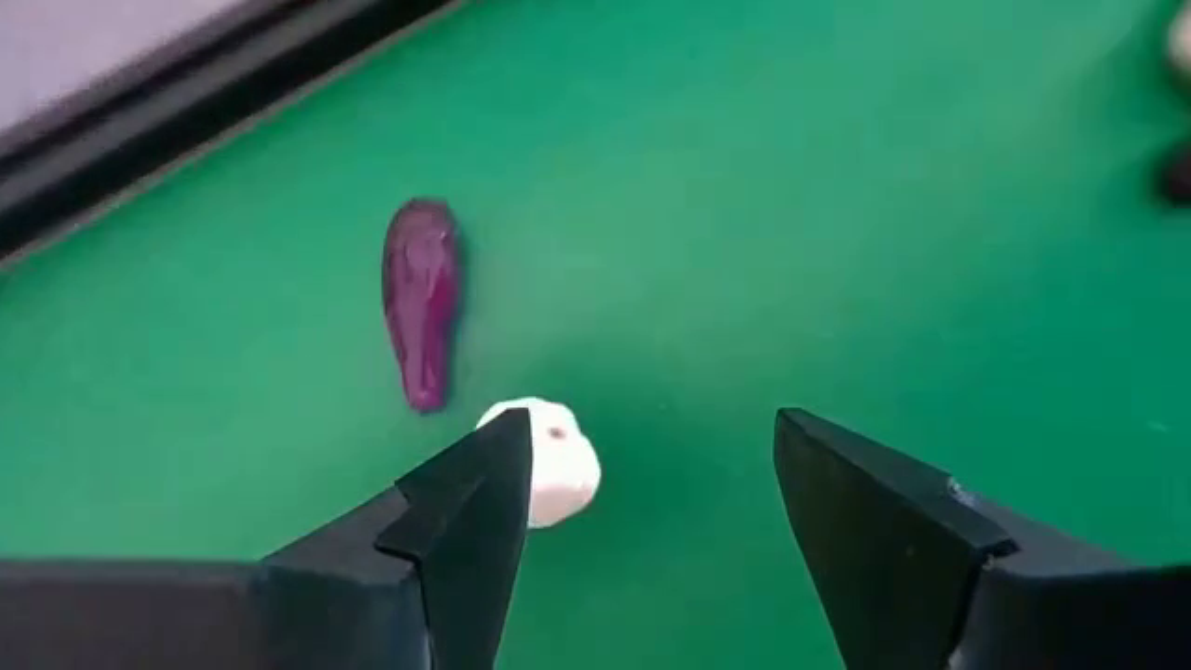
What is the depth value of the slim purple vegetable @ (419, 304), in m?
approximately 0.166 meters

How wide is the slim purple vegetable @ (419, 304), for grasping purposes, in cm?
approximately 2.0 centimeters

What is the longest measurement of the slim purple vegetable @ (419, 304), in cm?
approximately 5.9 centimeters

